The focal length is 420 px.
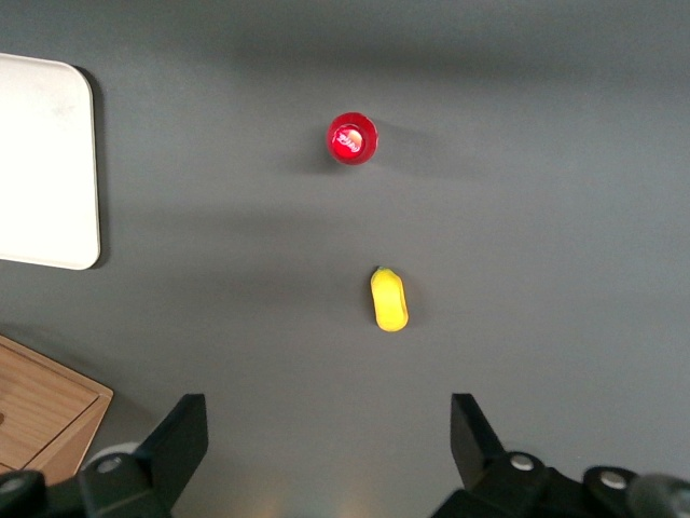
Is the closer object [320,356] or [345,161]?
[345,161]

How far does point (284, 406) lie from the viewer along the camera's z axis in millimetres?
633

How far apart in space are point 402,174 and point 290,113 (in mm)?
157

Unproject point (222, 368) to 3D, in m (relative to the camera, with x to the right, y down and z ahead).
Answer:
(-0.190, 0.162, 0.617)

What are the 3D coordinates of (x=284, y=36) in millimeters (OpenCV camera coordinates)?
(-77, -260, 480)

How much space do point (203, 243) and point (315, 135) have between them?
20.9cm

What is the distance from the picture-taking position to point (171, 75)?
1.631ft

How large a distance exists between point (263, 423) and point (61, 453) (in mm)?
267

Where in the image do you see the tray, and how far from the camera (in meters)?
(43, 163), 0.532 meters

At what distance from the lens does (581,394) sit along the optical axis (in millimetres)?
609

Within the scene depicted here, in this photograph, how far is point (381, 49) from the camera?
0.481m

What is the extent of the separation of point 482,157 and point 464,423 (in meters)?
0.451

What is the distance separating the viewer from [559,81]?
19.07 inches

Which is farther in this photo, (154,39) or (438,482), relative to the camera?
(438,482)

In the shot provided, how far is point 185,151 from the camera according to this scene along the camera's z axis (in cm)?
52.4

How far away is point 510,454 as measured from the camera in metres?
0.099

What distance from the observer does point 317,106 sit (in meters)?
0.502

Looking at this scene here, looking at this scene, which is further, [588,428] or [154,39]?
[588,428]
